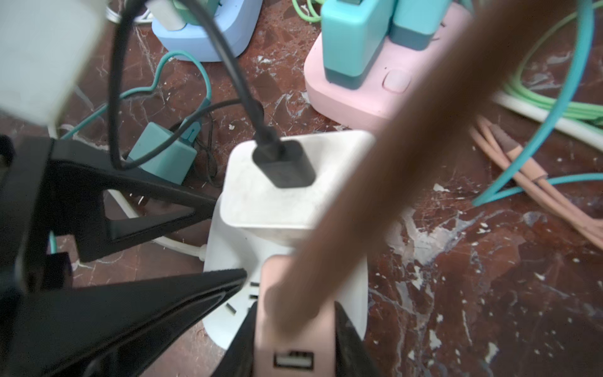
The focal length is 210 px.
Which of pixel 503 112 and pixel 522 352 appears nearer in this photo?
pixel 522 352

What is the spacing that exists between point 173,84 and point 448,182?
265 mm

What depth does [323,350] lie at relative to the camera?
6.6 cm

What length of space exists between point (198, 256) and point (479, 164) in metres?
0.20

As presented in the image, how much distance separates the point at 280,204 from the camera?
7.1 cm

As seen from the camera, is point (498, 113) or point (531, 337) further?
point (498, 113)

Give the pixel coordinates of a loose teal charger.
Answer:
(163, 156)

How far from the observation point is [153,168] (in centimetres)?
16.3

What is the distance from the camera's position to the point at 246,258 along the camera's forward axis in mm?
128

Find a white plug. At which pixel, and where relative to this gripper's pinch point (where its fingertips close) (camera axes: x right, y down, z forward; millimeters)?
[286,202], offset (-1, -47, -24)

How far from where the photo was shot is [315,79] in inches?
6.02

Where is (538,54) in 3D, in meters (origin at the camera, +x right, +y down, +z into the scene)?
(0.179, -0.092, 0.155)

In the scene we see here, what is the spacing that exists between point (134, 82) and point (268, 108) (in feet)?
0.56

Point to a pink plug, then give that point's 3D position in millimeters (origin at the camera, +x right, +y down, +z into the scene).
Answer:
[296,342], at (1, 45, 66)

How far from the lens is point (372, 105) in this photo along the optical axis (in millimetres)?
139

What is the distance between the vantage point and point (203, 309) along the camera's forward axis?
106mm

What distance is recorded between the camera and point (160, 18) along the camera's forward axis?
18.9 cm

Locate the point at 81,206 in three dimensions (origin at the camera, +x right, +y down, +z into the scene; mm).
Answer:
(-106, 8, 106)

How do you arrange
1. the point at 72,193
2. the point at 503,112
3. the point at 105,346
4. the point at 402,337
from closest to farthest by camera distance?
the point at 105,346 → the point at 72,193 → the point at 402,337 → the point at 503,112

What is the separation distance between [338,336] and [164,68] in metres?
0.28

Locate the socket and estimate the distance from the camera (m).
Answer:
(225,248), 0.133 m
